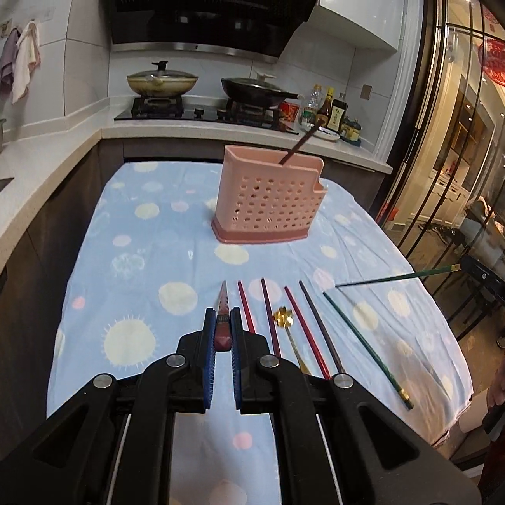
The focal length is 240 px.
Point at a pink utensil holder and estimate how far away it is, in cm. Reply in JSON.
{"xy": [268, 202], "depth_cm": 35.9}
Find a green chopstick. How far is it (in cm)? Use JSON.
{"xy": [400, 390], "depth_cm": 22.4}
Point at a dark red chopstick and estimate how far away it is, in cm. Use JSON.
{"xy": [300, 318], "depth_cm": 30.3}
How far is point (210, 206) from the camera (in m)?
0.47
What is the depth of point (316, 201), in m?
0.39
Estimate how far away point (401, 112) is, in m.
0.80
